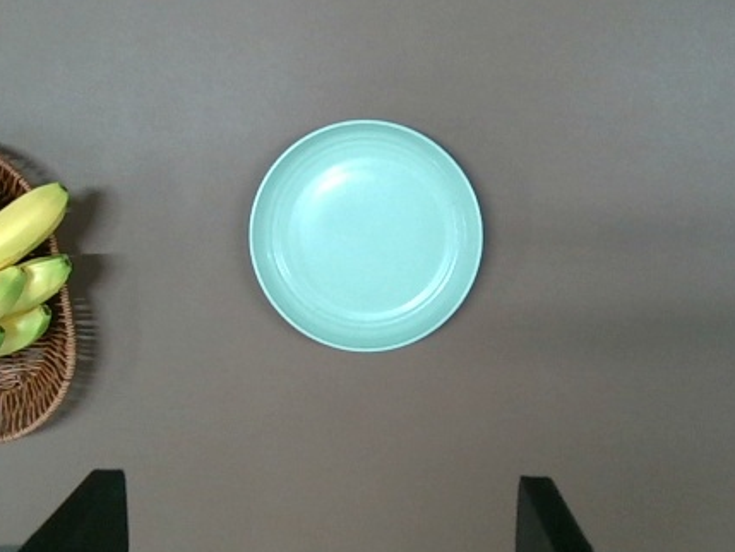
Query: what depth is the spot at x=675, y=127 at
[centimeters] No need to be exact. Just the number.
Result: 56
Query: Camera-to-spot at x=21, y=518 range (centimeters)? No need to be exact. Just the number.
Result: 65
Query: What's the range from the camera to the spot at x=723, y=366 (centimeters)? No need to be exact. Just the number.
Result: 59
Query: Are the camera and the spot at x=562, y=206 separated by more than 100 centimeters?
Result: no
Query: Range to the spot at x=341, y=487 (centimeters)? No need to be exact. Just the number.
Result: 63
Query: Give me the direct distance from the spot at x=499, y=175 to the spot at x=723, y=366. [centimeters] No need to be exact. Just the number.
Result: 26
